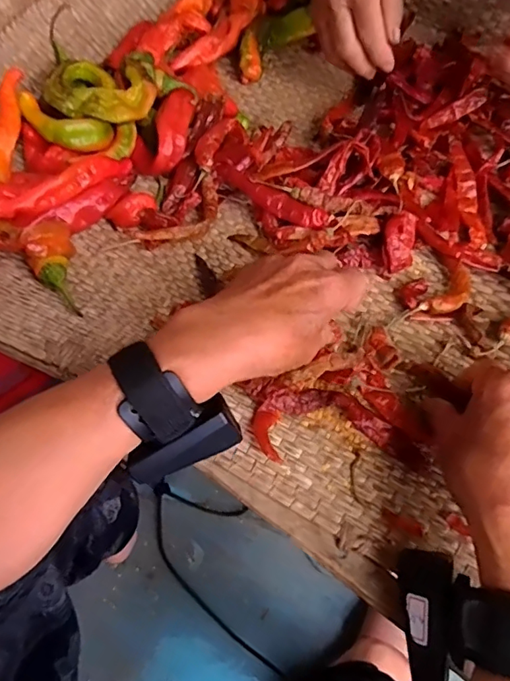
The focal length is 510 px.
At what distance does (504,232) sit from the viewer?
44.9 centimetres

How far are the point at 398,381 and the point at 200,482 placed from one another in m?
0.422

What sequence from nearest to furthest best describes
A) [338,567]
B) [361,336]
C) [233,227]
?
1. [338,567]
2. [361,336]
3. [233,227]

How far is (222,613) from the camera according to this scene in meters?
0.677

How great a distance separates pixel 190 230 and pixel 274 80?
0.216m

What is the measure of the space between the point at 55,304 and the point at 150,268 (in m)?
0.081

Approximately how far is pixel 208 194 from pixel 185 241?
0.143 ft

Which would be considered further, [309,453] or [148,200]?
[148,200]

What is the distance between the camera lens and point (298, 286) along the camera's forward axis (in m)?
0.309

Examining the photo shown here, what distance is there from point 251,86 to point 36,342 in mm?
336

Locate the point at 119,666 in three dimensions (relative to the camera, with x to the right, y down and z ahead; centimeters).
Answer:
(-17.5, 41.9, 64.7)

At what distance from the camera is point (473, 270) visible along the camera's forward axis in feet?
1.464

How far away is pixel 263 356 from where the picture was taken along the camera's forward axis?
0.949ft

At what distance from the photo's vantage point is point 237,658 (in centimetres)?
65.9

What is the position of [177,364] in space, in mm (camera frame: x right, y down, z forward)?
(-40, 13, 267)

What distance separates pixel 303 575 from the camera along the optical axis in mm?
692

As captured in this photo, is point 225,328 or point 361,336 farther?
point 361,336

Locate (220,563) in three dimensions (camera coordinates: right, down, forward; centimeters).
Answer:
(-4.8, 30.7, 69.7)

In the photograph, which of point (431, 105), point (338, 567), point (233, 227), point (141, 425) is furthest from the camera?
point (431, 105)

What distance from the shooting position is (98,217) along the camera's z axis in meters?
0.414

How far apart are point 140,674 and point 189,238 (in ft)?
1.844

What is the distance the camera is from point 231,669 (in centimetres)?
65.4

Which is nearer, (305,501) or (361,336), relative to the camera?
(305,501)
